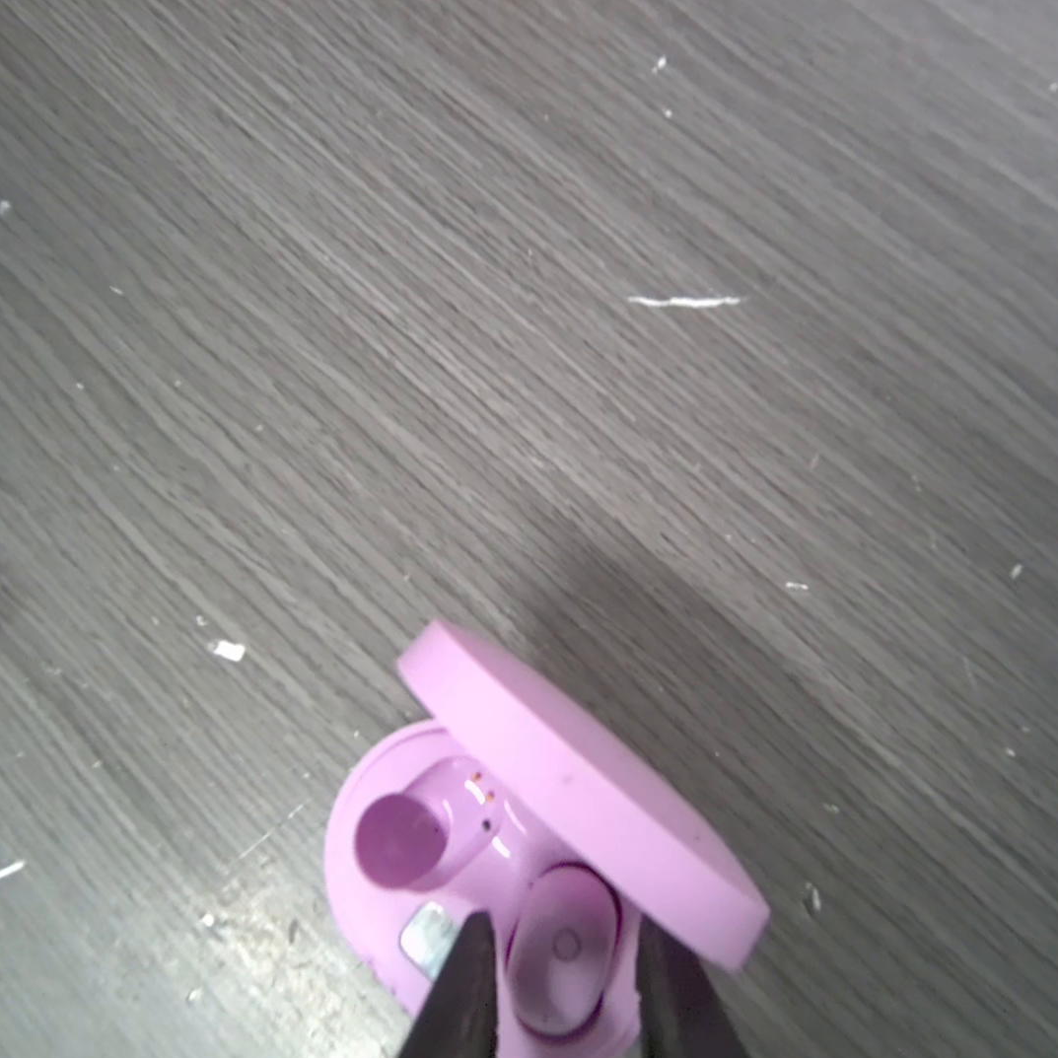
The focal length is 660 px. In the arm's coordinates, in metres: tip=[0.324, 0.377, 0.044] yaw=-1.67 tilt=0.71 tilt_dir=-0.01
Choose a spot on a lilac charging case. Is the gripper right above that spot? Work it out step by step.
Lilac charging case: pixel (385, 891)
Going straight down, the gripper lands at: (570, 925)
Error right in the picture ≈ -0.030 m
Error up in the picture ≈ 0.004 m
Picture right, in the arm's axes = (cos(yaw), sin(yaw)) = (cos(-1.67), sin(-1.67)) = (-0.099, -0.995)
Picture up, in the arm's axes = (-sin(yaw), cos(yaw)) = (0.995, -0.099)
Move = error right · picture right + error up · picture up = -0.030 · (-0.099, -0.995) + 0.004 · (0.995, -0.099) = (0.007, 0.029) m
New position = tip + move = (0.324, 0.377) + (0.007, 0.029) = (0.331, 0.406) m
Distance to move = √(0.007² + 0.029²) = 0.030 m
Lined up (within 0.02 m)? 0.030 ≥ 0.02, so no
